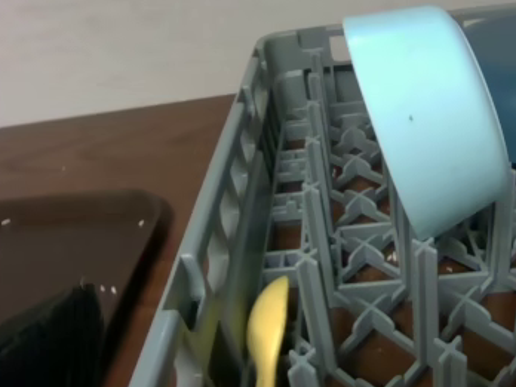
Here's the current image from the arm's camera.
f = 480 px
<question>In the left-right direction, how far is the pale yellow spoon at (269, 310) from the fingers? Report lengths in cm. Use signs: + is right.</question>
<answer>-3</answer>
<question>For this image, determine the depth of the pale yellow spoon at (269, 310). Report lengths in cm.</question>
<answer>26</answer>
